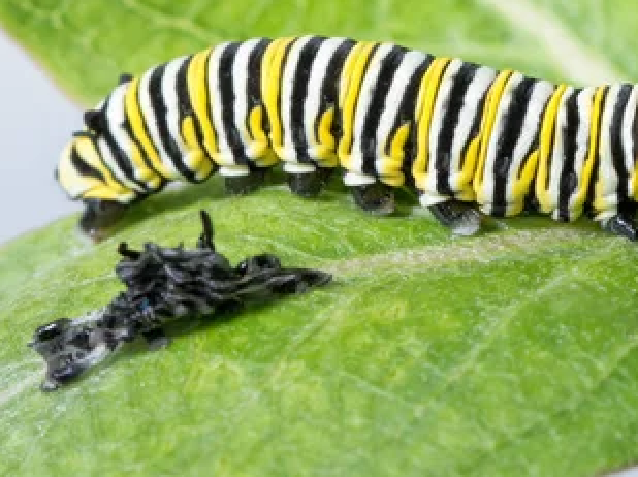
the surface at column 273, row 13 distance from lens = 6.5 in
the black molted skin clump distance from viewpoint = 4.9 in
depth at the surface at column 416, row 96 = 5.8 in
the surface at column 477, row 219 camera distance = 5.5 in
